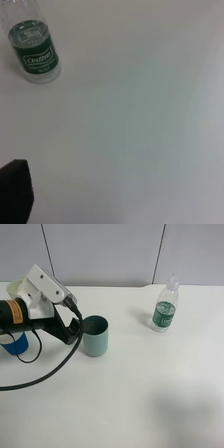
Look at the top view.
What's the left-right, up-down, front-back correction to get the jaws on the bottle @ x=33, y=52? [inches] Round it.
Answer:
Left: 6 inches; up: 0 inches; forward: 10 inches.
